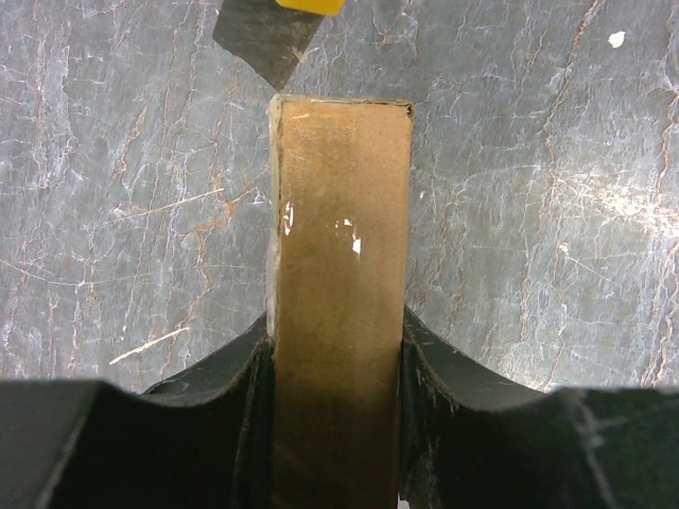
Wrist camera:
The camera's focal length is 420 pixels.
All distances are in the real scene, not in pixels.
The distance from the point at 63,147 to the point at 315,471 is 28.7 centimeters.
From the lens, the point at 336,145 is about 9.5 centimeters away.
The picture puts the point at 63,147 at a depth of 28.0 centimeters.
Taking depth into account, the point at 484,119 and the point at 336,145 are 14.0 centimeters apart.
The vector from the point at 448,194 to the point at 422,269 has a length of 4.1 centimeters.
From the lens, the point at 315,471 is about 9.9 centimeters away.
